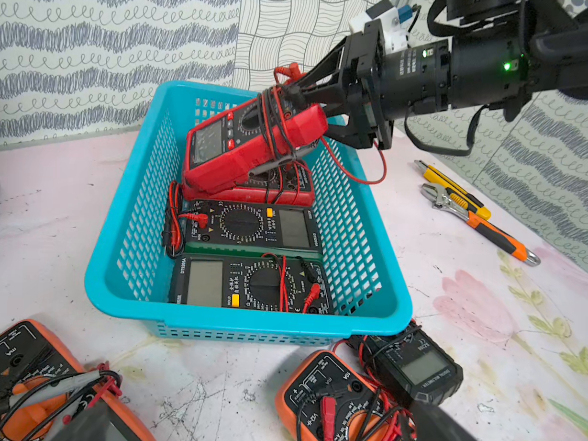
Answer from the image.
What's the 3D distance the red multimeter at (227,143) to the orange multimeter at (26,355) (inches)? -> approx. 10.4 inches
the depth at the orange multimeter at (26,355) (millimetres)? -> approx. 262 millimetres
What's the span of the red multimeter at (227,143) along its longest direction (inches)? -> approx. 6.7 inches
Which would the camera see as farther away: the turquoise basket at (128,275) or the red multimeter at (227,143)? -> the red multimeter
